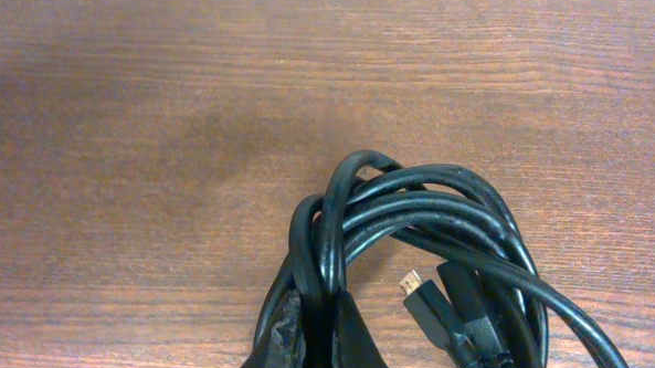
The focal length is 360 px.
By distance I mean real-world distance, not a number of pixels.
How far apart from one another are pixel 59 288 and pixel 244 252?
0.367 ft

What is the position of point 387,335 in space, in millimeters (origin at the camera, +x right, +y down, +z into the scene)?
(32, 81, 193)

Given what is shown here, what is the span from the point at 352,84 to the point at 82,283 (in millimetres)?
210

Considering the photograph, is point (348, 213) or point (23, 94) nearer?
point (348, 213)

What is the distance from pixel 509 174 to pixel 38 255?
294 mm

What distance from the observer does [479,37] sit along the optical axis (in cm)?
25.7

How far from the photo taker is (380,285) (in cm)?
20.2

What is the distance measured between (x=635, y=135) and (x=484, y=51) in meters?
0.11

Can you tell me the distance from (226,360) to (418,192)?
146 millimetres

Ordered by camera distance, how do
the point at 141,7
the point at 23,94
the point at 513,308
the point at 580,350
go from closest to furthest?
the point at 513,308 < the point at 580,350 < the point at 23,94 < the point at 141,7

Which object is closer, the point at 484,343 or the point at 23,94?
the point at 484,343

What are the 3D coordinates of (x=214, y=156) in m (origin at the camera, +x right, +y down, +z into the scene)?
(-0.074, -0.018, 0.234)

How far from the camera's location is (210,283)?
20.6cm

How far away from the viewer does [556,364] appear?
0.18 m

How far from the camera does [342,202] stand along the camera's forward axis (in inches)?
4.22

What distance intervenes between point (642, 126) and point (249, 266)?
0.859ft

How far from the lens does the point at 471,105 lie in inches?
9.38

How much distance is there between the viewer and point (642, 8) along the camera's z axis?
25.9cm

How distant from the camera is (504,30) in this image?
0.848 ft

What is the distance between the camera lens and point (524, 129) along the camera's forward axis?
0.23 meters

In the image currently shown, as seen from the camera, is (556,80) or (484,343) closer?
(484,343)

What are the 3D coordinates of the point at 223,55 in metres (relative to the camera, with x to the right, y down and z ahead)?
(-0.076, -0.094, 0.262)

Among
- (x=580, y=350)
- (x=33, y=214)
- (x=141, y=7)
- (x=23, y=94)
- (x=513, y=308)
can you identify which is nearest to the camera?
(x=513, y=308)
